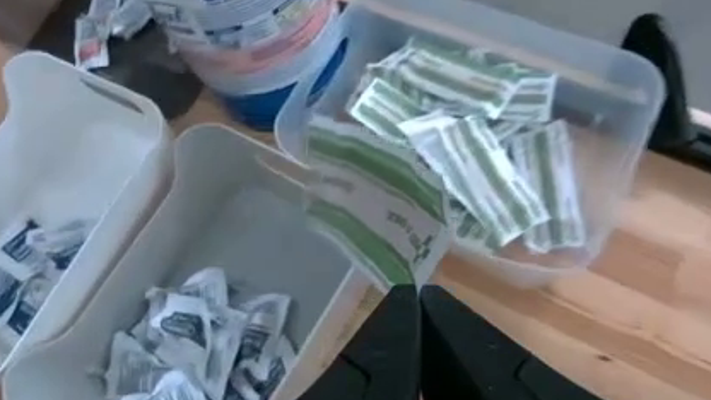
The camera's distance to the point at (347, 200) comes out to 15.6cm.
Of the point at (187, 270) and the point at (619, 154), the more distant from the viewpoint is the point at (187, 270).
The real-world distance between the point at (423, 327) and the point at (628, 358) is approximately 29.4cm.
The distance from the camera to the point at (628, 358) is 32.6cm.
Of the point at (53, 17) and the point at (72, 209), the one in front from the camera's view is the point at (72, 209).
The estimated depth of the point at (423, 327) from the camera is 8.6cm.
